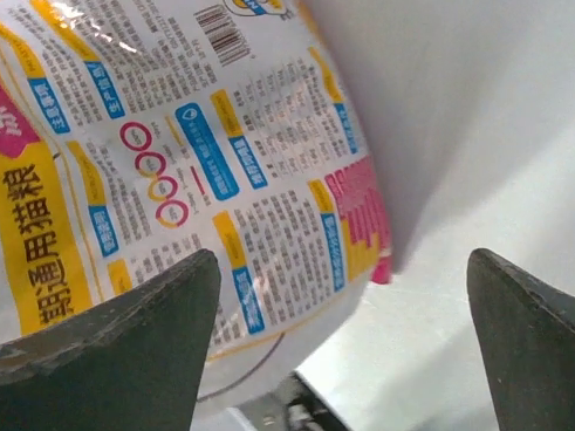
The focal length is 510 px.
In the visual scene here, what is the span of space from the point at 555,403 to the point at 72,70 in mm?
263

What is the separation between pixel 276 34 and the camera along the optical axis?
11.34 inches

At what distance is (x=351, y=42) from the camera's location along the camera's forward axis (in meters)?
0.35

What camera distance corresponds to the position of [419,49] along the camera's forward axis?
31.9cm

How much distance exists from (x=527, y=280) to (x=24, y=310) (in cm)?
24.4

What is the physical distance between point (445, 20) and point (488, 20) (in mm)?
28

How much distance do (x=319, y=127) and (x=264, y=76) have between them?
0.04m

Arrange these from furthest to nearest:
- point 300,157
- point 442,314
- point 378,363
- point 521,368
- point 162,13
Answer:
point 378,363
point 442,314
point 300,157
point 162,13
point 521,368

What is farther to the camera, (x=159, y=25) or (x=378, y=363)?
(x=378, y=363)

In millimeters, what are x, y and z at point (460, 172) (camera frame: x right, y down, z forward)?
(118, -29, 331)

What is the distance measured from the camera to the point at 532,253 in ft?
1.04

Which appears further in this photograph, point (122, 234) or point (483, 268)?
point (122, 234)

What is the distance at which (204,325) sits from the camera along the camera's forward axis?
0.446 feet

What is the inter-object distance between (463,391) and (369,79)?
259mm

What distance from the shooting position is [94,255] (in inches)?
10.71

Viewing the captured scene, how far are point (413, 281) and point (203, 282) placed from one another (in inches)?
11.27

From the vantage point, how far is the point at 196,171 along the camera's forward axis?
0.29 meters

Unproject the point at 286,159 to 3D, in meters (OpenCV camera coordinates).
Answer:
(0.000, -0.032, 0.292)

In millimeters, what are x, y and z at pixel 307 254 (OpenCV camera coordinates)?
(12, 22, 290)

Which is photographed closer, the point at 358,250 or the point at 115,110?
the point at 115,110

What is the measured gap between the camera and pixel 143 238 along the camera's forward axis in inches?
10.95

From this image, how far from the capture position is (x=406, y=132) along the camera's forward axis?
13.67 inches

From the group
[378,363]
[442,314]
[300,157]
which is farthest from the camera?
[378,363]
